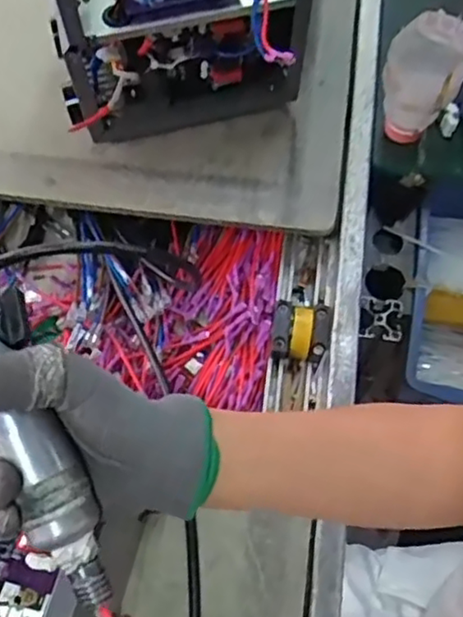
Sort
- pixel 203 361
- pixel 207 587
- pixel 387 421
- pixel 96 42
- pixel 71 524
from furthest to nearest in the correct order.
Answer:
pixel 203 361 > pixel 96 42 > pixel 207 587 > pixel 387 421 > pixel 71 524

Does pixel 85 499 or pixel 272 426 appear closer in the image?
pixel 85 499

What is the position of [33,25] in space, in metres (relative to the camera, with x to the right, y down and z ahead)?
(-0.207, -0.293, 0.702)

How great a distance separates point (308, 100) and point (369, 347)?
0.269 meters

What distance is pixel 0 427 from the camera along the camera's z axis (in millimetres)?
306

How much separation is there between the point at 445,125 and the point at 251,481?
0.444 meters

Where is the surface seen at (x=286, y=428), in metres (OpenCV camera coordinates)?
(0.032, 0.070, 0.374)

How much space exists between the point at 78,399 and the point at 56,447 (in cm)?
2.7

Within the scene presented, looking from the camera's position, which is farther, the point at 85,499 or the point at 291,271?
the point at 291,271

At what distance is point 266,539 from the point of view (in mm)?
490

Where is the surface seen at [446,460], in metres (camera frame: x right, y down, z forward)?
(0.128, 0.091, 0.381)

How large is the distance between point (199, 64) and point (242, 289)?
0.213m

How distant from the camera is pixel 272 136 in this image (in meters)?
0.641

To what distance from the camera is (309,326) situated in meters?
0.586

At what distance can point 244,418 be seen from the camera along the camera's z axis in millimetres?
373

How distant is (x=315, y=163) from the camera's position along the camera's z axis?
2.098 feet

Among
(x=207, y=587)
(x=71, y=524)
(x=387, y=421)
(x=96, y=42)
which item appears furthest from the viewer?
(x=96, y=42)

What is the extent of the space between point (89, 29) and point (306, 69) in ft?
0.796

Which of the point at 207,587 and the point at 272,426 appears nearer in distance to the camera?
the point at 272,426

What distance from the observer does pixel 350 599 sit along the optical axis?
0.564 m

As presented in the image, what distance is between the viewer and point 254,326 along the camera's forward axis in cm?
62.0

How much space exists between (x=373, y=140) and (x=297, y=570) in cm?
41.1

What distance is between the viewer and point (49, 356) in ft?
0.990
